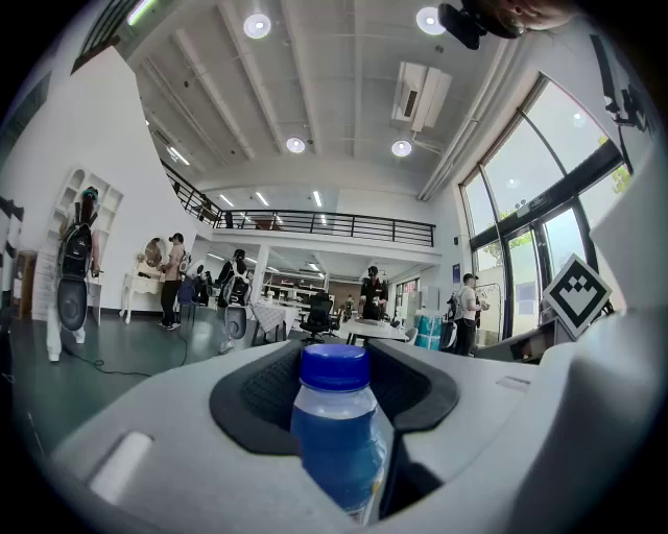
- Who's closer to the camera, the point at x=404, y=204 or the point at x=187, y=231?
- The point at x=187, y=231
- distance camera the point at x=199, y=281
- 5.26 m
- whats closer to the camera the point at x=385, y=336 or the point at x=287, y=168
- The point at x=385, y=336
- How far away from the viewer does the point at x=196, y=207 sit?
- 4.47 m
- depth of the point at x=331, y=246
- 4.53 m
